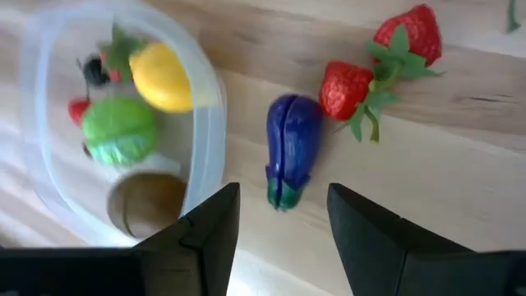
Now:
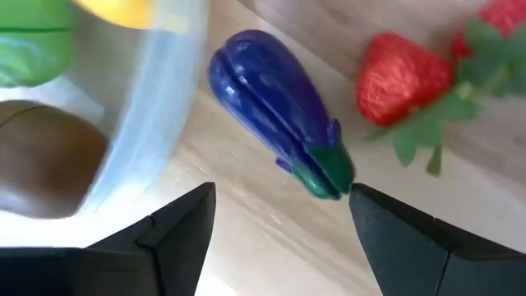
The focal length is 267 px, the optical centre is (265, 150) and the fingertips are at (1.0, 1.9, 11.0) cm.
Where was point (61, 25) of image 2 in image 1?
[150, 121]
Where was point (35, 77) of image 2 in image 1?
[141, 155]
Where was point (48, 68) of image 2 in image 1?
[146, 147]
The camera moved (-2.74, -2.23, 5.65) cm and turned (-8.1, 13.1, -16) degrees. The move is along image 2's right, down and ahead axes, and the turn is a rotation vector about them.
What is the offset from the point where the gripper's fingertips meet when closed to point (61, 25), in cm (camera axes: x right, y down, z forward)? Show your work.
Match in image 1: (150, 121)
Lens distortion: small, but the shift is too small to rely on once the turn is undone
Depth by eye ≈ 11.2 cm
Right of the camera ≈ -8.7 cm
Down from the camera ≈ -5.3 cm
Offset = (right, down, depth) − fingertips = (-8.7, -5.3, 11.2) − (1.0, 1.9, 11.0) = (-9.7, -7.2, 0.2) cm
Between the fingers? no
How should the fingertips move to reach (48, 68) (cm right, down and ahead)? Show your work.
Match in image 1: (146, 147)
Lens distortion: small, but the shift is too small to rely on once the turn is undone
Depth by eye ≈ 11.3 cm
Right of the camera = (x − centre x) × depth ÷ focal length = (48 − 265) × 11.3 ÷ 267 = -9.2 cm
Down from the camera = (y − centre y) × depth ÷ focal length = (68 − 150) × 11.3 ÷ 267 = -3.5 cm
Offset = (right, down, depth) − fingertips = (-9.2, -3.5, 11.3) − (1.0, 1.9, 11.0) = (-10.2, -5.4, 0.3) cm
Between the fingers? no
